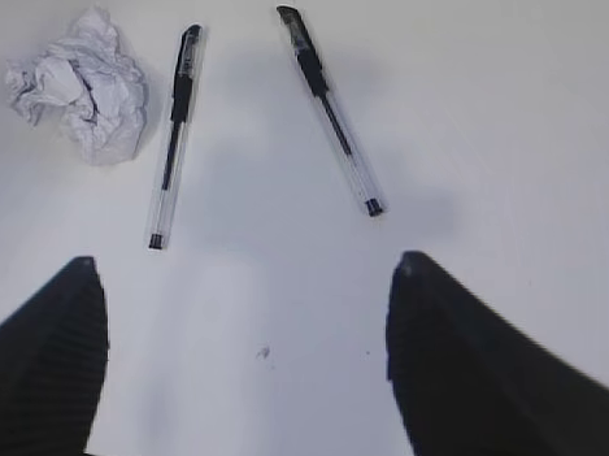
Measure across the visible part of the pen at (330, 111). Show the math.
Actual size ≈ 14.9 cm
Edges: (284, 7), (377, 216)
Size in the image = √((377 − 284)² + (216 − 7)²) = 229 px
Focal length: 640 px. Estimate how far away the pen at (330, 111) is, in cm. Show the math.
Distance from the camera = focal length × actual size / size in the image = 640 × 14.9 / 229 = 41.6 cm
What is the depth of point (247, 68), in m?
0.419
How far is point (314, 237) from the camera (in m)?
0.374
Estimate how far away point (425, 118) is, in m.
0.383
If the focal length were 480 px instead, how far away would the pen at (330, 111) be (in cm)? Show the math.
Distance from the camera = focal length × actual size / size in the image = 480 × 14.9 / 229 = 31.2 cm
